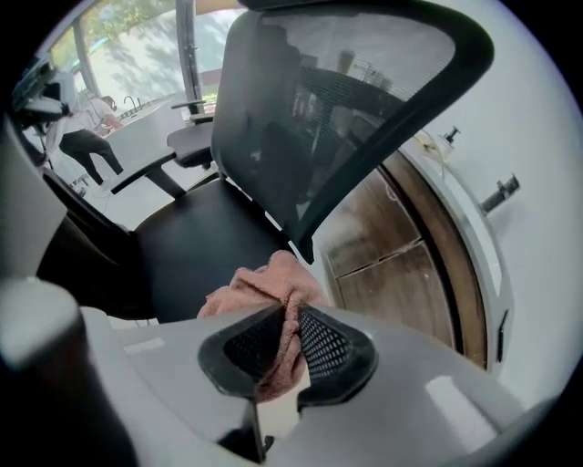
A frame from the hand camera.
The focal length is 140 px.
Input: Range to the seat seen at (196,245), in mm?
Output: roughly 351 millimeters
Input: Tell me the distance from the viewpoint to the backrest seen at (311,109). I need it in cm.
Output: roughly 14.5 centimeters
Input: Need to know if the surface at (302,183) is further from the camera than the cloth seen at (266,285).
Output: yes
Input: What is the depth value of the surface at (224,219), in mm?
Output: roughly 399 millimeters
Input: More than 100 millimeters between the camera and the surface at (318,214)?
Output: yes
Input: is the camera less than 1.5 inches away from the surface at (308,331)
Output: no
